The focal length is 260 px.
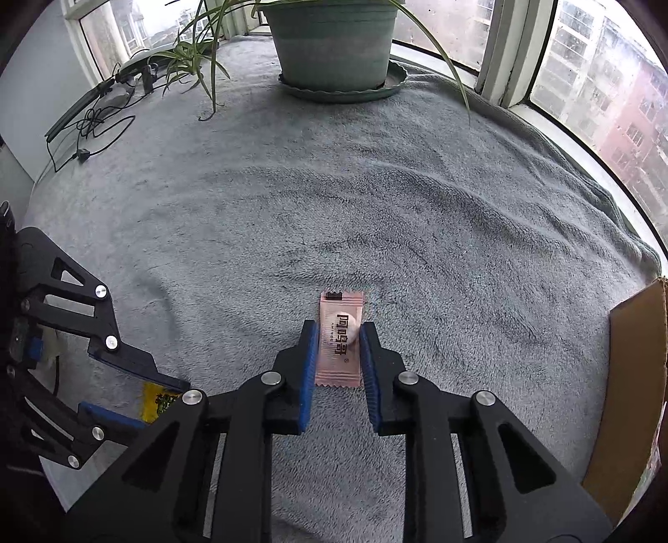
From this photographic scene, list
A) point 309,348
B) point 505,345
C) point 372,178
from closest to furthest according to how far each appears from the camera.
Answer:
point 309,348
point 505,345
point 372,178

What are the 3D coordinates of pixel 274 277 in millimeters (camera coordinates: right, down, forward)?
(-34, 7, 140)

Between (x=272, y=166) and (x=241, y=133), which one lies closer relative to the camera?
(x=272, y=166)

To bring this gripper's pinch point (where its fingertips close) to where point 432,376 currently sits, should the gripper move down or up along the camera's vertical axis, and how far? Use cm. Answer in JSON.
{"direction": "down", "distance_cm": 1.8}

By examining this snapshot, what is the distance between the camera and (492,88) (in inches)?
7.57

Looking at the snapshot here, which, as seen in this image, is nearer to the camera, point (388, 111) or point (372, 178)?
point (372, 178)

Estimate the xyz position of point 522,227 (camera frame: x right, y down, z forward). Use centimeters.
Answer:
(12.7, -2.5, 14.0)

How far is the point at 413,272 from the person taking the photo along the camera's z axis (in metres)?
0.14

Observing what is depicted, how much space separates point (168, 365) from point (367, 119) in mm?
244

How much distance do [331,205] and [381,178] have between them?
4.1 cm

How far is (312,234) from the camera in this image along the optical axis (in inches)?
5.99

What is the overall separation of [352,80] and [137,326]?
276 millimetres

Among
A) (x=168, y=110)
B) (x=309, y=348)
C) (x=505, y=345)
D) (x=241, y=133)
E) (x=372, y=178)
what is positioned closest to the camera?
(x=309, y=348)

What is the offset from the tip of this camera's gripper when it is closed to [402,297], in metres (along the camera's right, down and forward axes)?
(0.034, -0.019, 0.002)

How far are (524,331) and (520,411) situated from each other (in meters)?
0.05

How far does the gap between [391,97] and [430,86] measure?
68 millimetres

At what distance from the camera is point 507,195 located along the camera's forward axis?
16.1 cm

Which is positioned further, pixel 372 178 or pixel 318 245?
pixel 372 178

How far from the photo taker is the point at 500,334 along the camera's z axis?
0.385 ft

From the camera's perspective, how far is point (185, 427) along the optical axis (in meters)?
0.05

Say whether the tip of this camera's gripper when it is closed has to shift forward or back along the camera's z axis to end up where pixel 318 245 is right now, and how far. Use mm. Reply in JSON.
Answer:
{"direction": "forward", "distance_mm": 19}

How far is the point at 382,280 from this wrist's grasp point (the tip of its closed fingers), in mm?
37

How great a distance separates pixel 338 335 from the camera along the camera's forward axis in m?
0.12

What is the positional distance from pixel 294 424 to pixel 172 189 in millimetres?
205

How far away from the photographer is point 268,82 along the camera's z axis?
264mm

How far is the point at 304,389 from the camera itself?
74 millimetres

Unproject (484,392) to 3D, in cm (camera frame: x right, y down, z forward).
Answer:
(4.7, 4.1, 6.4)
